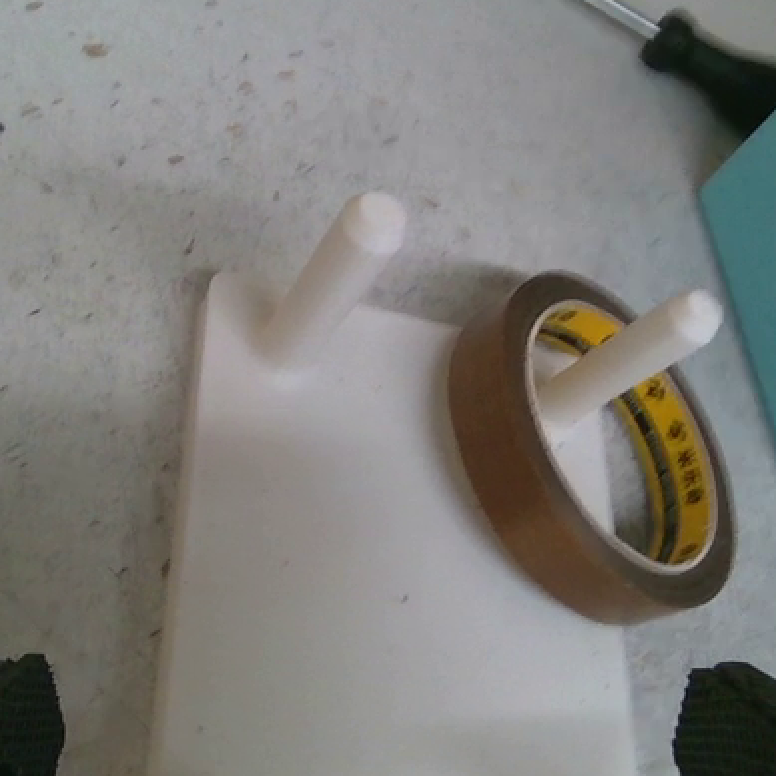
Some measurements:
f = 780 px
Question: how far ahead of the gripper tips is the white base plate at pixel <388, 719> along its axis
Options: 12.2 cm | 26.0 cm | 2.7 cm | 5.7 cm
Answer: 5.7 cm

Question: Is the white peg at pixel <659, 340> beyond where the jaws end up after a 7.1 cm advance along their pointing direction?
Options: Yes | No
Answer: Yes

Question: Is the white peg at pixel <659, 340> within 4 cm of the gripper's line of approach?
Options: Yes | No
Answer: No

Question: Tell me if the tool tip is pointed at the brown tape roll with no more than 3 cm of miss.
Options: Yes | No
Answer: No

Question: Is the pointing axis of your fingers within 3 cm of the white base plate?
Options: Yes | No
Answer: No

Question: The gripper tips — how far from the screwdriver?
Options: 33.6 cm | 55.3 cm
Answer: 33.6 cm

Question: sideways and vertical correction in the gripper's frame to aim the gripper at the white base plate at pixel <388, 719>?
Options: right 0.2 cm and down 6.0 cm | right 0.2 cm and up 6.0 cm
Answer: right 0.2 cm and down 6.0 cm

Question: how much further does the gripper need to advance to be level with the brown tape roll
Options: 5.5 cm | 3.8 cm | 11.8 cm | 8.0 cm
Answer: 8.0 cm

